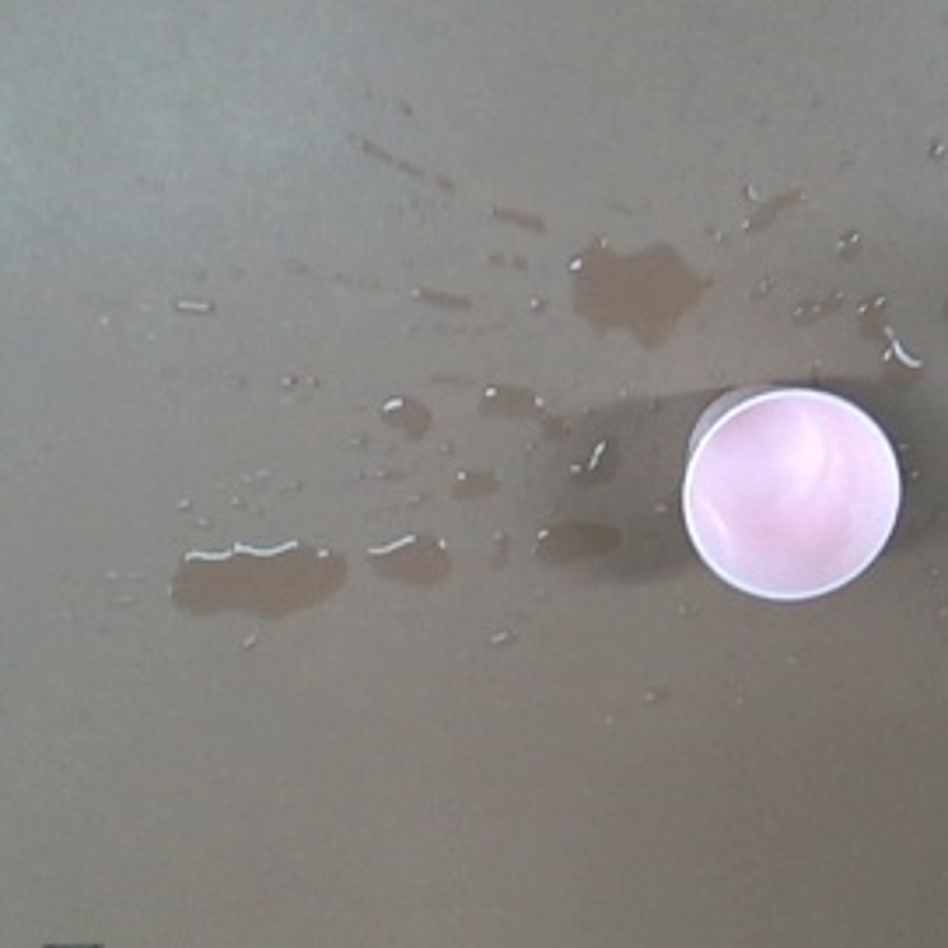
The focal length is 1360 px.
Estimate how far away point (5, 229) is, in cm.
53.4
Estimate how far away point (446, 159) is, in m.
0.53
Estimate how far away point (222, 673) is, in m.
0.58
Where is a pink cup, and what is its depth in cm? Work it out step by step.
Pixel: (792, 474)
Endpoints: (683, 487), (896, 502)
Size in the image = sqrt((896 - 683)^2 + (502 - 487)^2) = 214 px
Actual size: about 8.1 cm
Depth = focal length * actual size / size in the image = 1360 * 8.1 / 214 = 51.5 cm
